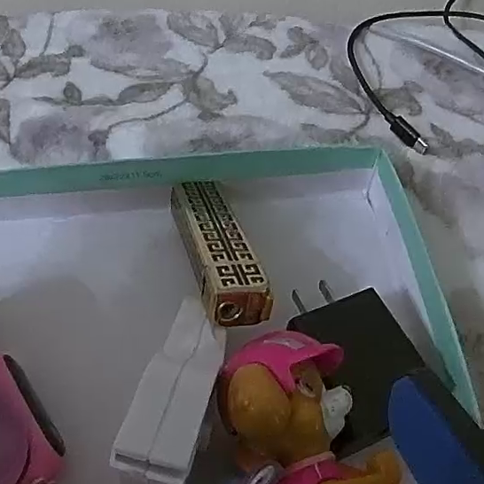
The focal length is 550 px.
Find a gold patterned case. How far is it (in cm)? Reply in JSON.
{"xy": [224, 251], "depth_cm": 19.5}
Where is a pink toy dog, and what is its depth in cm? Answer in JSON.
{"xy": [293, 455], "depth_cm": 13.9}
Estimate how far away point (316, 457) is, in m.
0.138
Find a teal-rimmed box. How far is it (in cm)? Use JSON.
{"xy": [136, 174], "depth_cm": 23.8}
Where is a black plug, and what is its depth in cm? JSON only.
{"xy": [356, 321], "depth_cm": 18.4}
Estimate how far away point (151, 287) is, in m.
0.225
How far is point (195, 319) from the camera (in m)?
0.188
